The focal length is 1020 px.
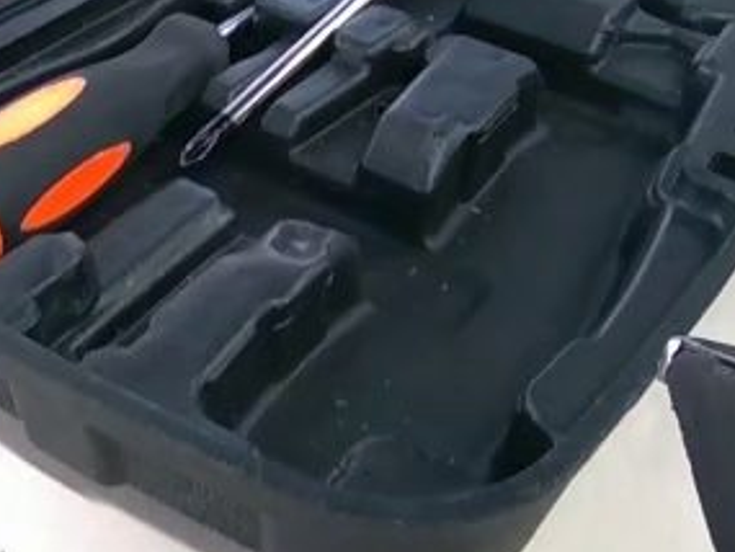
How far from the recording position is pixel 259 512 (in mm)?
133

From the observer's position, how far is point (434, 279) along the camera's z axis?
19.7 centimetres

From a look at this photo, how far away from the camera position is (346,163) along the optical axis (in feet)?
0.692

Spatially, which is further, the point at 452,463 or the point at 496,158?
the point at 496,158

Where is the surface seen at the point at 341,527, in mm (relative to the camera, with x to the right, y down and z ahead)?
(-3, 33, 130)

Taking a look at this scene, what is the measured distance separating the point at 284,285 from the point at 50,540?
0.055 m

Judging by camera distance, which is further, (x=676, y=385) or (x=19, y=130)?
(x=19, y=130)

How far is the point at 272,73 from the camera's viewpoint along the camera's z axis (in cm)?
22.3

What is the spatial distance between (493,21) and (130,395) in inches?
6.09

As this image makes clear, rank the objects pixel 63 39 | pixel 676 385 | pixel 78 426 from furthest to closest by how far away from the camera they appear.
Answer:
1. pixel 63 39
2. pixel 78 426
3. pixel 676 385

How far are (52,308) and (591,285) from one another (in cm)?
10.2

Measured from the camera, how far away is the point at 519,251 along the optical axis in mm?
206

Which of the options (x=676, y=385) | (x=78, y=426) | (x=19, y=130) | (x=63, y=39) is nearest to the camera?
(x=676, y=385)

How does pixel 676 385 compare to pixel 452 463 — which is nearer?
pixel 676 385

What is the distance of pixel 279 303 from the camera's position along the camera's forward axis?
164 millimetres

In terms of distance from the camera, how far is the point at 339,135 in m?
0.219

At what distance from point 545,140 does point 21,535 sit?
5.76 inches

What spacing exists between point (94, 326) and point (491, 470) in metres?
0.068

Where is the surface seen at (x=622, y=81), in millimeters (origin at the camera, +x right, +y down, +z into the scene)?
(59, -45, 247)

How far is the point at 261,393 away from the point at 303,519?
0.127 ft

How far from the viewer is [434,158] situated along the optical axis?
0.202 meters

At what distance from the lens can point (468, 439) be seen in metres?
0.168

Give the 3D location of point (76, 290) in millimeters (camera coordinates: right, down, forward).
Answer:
(-48, 2, 163)
